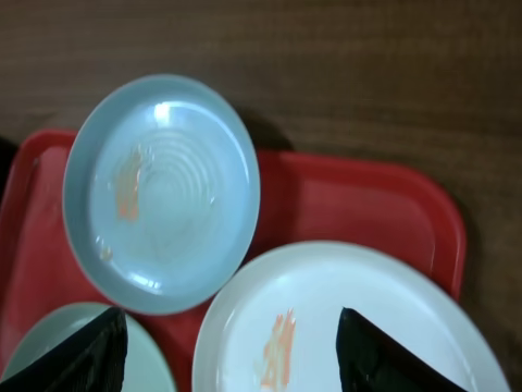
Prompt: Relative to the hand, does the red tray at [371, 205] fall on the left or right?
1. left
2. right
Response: 2

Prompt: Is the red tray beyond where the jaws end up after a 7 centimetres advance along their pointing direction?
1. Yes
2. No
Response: 1

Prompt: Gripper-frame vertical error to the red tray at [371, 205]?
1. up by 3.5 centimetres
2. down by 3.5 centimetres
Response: 2

